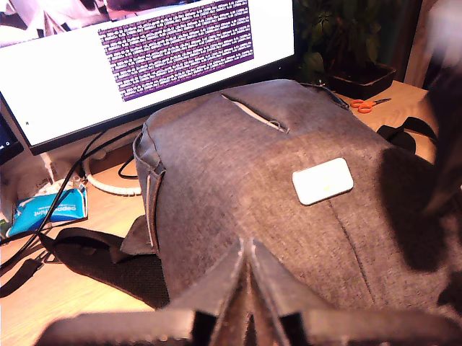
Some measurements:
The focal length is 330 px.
What's the z-distance of the tag from the camera? Answer in metres. Round it.
0.27 m
What's the z-distance of the blue packet from the camera? Answer in metres. Round it.
0.52 m
Can you estimate how far the tag at (x=318, y=183) is from the blue packet at (x=31, y=212)? Answer in metres. Round it.
0.47 m
Measure the width of the tag from the image. Answer in metres. Round it.
0.03 m
